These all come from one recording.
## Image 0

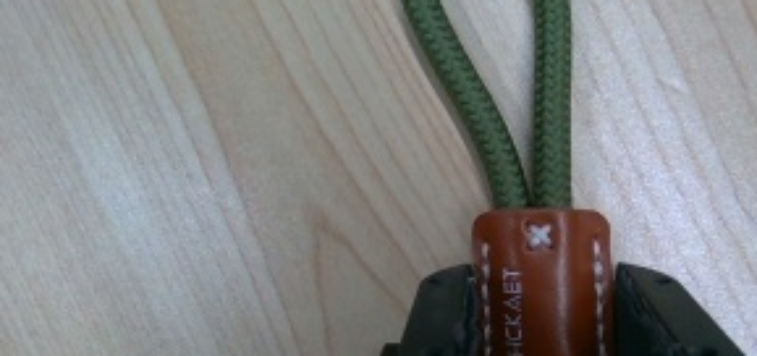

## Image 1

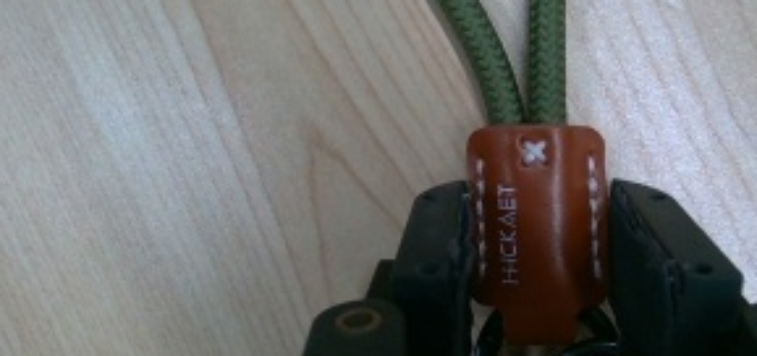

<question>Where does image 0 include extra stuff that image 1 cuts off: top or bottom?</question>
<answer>top</answer>
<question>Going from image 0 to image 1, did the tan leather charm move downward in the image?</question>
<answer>no</answer>
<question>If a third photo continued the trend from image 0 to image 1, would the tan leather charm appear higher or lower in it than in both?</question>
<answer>higher</answer>
